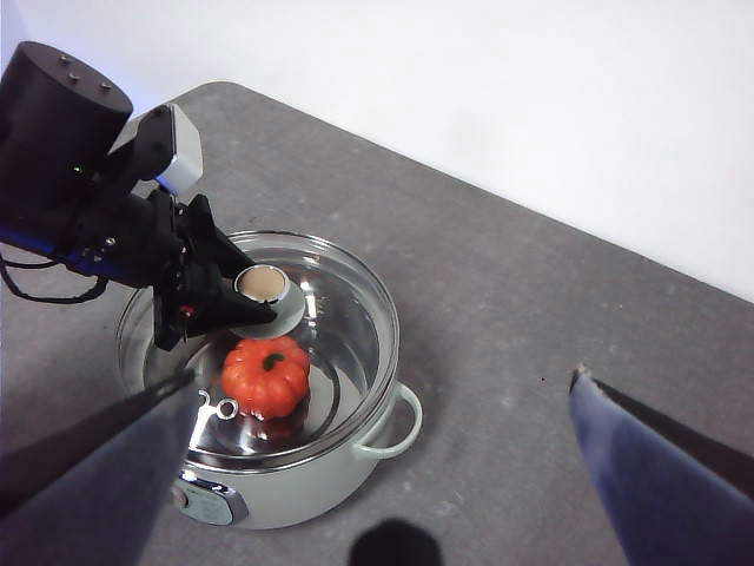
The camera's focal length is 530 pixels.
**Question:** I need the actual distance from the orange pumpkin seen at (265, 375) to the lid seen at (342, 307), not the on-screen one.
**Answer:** 10.9 centimetres

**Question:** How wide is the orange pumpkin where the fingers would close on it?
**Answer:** 8.0 centimetres

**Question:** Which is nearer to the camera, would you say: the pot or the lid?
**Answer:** the pot

